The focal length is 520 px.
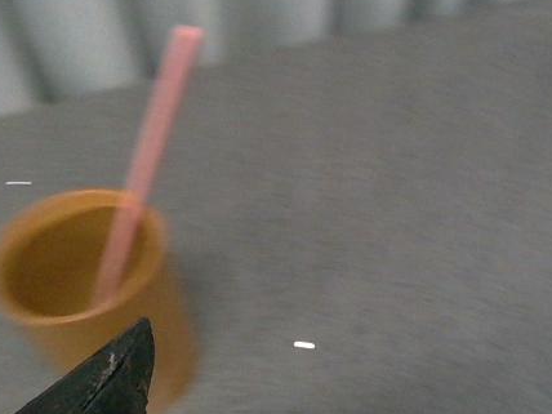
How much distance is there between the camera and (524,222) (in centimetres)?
43.3

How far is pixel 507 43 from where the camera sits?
64.5 centimetres

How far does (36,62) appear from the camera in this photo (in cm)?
54.6

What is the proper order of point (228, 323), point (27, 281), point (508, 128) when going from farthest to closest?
point (508, 128), point (228, 323), point (27, 281)

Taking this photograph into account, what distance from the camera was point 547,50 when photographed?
24.92 inches

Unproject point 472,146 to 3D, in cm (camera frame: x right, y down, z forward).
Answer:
(19.8, -6.1, 50.4)

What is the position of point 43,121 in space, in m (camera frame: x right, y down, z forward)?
(-0.230, -0.084, 0.527)

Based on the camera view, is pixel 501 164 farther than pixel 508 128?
No

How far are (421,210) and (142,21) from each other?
1.215 ft

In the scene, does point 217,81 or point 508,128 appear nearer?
point 508,128

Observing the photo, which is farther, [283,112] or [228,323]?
[283,112]

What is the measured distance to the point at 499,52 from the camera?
0.628 meters

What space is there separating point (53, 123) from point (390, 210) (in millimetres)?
341

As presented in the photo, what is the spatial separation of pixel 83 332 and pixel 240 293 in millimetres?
164

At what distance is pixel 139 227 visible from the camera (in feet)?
0.862

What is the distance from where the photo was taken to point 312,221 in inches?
17.09

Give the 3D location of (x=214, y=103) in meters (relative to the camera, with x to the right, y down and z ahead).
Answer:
(-0.064, -0.109, 0.550)

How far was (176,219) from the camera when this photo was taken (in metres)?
0.435

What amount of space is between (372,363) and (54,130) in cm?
37.5

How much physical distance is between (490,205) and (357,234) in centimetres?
12.8

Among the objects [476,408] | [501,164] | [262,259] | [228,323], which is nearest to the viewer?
[476,408]

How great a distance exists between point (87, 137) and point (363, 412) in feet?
1.189

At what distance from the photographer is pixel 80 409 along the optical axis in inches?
2.94
